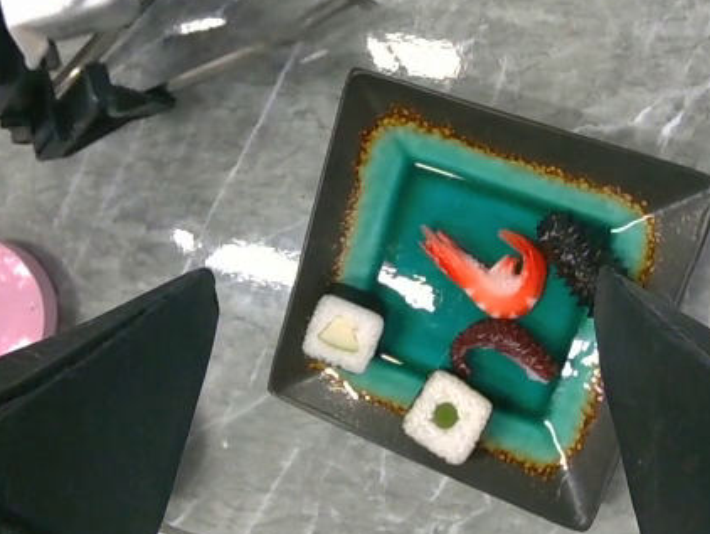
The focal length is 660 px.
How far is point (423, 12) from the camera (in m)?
0.383
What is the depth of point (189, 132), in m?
0.433
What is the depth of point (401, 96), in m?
0.367
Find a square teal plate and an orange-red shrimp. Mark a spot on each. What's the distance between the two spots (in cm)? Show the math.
Square teal plate: at (421, 157), depth ≈ 37.9 cm
Orange-red shrimp: at (503, 290), depth ≈ 36.5 cm
Gap in the image plane ≈ 8.7 cm
Depth gap = 37.9 - 36.5 = 1.4 cm
Distance = √(gap in the image plane² + depth gap²) = √(8.7² + 1.4²) = 8.8 cm
